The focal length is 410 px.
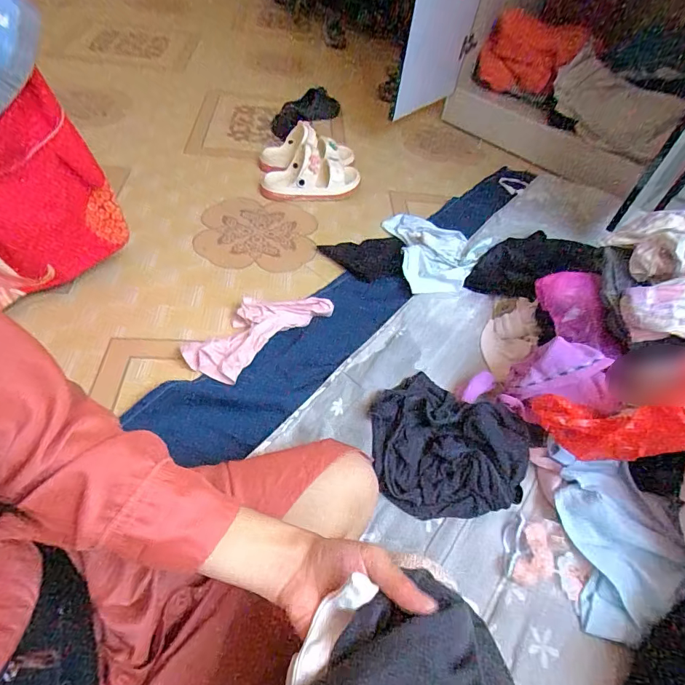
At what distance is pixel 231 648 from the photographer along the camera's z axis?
374 millimetres

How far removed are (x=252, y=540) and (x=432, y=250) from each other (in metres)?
0.798

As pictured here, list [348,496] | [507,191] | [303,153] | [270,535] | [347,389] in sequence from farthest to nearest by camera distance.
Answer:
[507,191] > [303,153] > [347,389] > [348,496] > [270,535]

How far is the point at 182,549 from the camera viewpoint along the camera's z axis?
290 millimetres

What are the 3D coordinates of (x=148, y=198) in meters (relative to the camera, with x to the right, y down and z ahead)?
(-0.524, -0.390, 1.149)

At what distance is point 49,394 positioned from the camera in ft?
0.937

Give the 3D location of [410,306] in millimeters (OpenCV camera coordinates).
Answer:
(144, -74, 866)

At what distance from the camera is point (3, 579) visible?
295 mm

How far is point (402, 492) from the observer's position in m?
0.605

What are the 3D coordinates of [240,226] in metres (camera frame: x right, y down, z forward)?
(-0.253, -0.290, 1.050)

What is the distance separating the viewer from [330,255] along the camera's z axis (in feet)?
3.264

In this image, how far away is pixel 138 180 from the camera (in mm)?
1223

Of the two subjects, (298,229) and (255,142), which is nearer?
(298,229)

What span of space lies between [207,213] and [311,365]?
1.879ft

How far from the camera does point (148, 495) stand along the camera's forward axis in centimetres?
29.7

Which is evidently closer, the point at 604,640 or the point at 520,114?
the point at 604,640

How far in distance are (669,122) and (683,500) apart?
3.820 ft

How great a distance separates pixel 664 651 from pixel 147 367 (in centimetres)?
84.8

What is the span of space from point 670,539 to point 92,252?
107.3cm

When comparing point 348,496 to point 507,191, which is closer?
point 348,496

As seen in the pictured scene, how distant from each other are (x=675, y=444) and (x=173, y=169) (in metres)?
1.378

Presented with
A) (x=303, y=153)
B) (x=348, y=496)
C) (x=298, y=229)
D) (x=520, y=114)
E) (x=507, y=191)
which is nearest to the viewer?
(x=348, y=496)

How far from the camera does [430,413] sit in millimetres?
669
